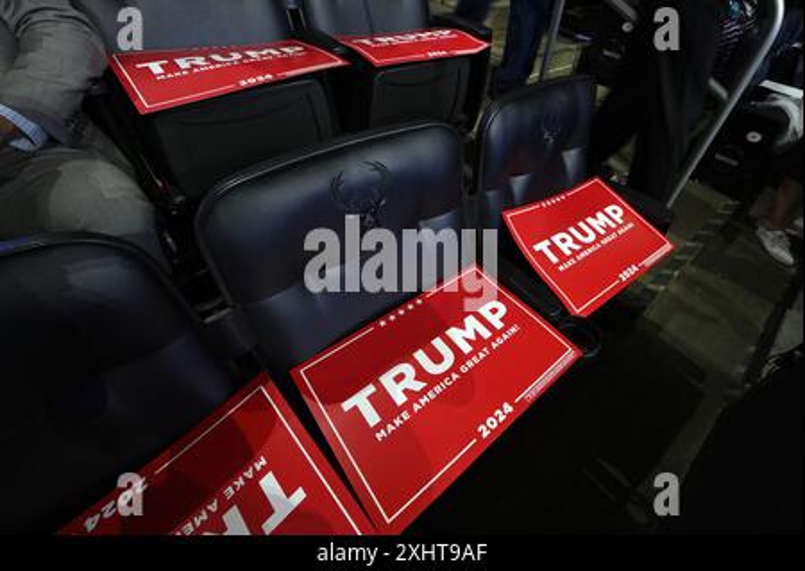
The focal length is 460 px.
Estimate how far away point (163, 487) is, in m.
0.661
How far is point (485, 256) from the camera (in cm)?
98.8
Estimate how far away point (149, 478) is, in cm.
66.8
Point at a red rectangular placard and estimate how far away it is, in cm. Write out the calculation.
Location: (235, 480)
Endpoints: (63, 530), (331, 469)
Apparent size = sqrt((331 - 63)^2 + (530 - 469)^2) = 275 px
True size ≈ 40.0 cm
Distance from the camera = focal length * true size / apparent size = 460 * 40.0 / 275 = 66.9 cm
